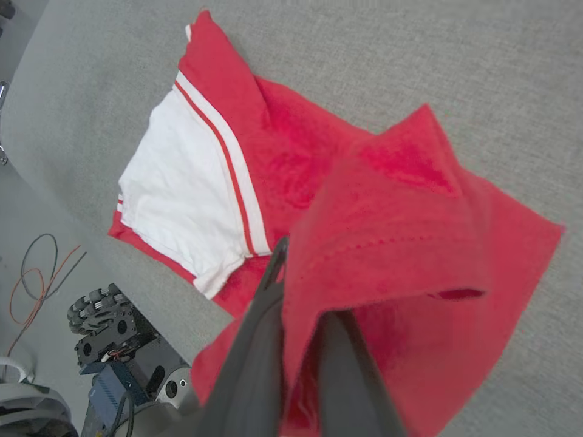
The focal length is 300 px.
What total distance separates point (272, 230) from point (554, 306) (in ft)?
0.477

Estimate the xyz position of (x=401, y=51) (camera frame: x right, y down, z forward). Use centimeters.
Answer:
(6.6, -10.0, 17.7)

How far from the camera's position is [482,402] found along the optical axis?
0.477ft

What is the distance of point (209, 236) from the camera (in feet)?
0.680

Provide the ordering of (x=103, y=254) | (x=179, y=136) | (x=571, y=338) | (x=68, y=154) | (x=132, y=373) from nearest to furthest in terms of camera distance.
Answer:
(x=571, y=338)
(x=179, y=136)
(x=103, y=254)
(x=68, y=154)
(x=132, y=373)

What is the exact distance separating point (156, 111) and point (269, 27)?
0.106 meters

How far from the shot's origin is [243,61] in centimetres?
20.4

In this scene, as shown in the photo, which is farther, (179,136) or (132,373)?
(132,373)

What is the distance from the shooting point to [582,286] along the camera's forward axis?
0.434 ft

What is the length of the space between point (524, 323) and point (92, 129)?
38.8 cm

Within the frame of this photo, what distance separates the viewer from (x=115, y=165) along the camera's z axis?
282 mm

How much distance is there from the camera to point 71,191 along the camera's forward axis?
0.323 metres

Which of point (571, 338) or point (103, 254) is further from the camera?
point (103, 254)

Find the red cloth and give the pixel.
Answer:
[398,207]

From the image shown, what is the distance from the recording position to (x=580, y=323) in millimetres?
131

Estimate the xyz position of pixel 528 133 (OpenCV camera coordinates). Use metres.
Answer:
(0.118, -0.043, 0.147)

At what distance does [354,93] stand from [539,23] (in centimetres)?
10.0

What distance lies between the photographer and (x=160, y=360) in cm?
47.9
